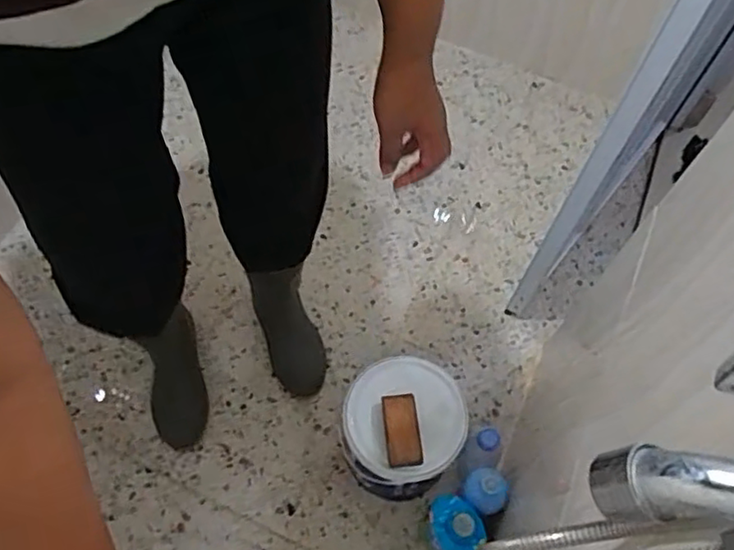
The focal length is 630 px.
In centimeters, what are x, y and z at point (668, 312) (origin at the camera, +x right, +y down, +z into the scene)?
(26.1, 3.2, 54.3)

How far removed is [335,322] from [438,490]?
1.173ft

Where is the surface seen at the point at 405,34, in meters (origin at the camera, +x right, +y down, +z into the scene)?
(0.032, -0.203, 0.529)

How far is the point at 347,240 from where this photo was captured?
51.41 inches

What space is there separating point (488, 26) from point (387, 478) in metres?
1.075

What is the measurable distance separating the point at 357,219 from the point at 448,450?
59.2cm

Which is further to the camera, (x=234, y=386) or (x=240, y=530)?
(x=234, y=386)

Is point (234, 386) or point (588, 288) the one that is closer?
point (234, 386)

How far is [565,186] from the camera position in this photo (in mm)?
1402

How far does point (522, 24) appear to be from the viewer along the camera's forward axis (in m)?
1.462

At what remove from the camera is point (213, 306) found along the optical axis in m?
1.219

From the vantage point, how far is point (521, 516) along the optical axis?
89.3 cm

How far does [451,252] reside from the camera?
1297mm

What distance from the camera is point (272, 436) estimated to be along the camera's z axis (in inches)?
43.19

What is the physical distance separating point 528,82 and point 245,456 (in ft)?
3.636

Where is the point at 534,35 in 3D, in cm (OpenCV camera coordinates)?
(39.7, -56.6, 148.4)

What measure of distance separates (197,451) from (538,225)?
823 mm

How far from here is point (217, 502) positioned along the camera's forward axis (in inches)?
40.97

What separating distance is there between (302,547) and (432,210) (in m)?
0.718

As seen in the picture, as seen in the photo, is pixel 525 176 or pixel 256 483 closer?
pixel 256 483

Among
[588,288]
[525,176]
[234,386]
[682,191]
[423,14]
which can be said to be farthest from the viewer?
[525,176]

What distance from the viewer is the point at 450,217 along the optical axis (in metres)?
1.338

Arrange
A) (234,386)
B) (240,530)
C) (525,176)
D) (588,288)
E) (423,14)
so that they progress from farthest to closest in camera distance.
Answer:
(525,176) > (588,288) > (234,386) > (240,530) > (423,14)
